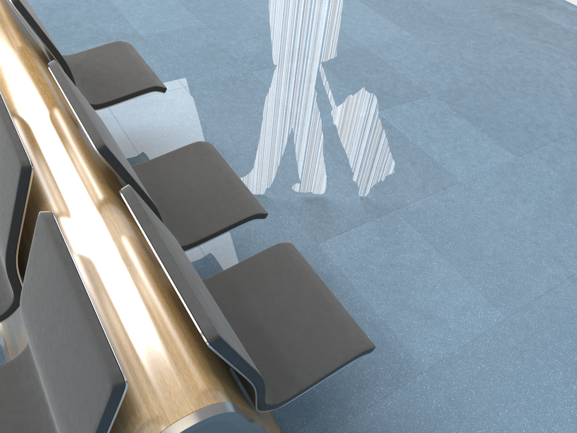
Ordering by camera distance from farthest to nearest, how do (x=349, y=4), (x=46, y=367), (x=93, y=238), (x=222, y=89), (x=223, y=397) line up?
(x=349, y=4) → (x=222, y=89) → (x=93, y=238) → (x=46, y=367) → (x=223, y=397)

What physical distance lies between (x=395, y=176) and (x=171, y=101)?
56.0 inches

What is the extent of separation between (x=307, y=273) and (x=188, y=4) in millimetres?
3090

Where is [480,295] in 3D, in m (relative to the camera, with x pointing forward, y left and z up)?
(2.23, -0.86, -0.35)

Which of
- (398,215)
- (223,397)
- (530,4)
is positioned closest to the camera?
(223,397)

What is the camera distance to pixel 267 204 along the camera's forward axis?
250 centimetres

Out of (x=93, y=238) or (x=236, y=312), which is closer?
(x=93, y=238)

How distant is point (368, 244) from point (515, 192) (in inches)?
39.1

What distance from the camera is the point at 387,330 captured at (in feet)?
6.75

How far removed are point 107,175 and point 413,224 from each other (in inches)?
60.2

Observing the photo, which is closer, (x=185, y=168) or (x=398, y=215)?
(x=185, y=168)

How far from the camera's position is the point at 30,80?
5.49ft

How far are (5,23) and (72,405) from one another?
1.60 metres

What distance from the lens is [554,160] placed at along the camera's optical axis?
119 inches

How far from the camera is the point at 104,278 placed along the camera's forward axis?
3.78ft

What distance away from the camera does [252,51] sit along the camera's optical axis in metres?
3.57

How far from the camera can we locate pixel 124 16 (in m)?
3.75

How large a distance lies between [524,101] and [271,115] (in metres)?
2.16

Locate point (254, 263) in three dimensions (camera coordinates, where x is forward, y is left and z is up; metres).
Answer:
(1.72, 0.12, -0.16)

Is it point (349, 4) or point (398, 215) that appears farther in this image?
point (349, 4)

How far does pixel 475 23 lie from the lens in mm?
4313

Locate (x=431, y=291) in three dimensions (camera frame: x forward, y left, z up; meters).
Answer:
(2.22, -0.64, -0.33)

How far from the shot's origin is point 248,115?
3.02 m
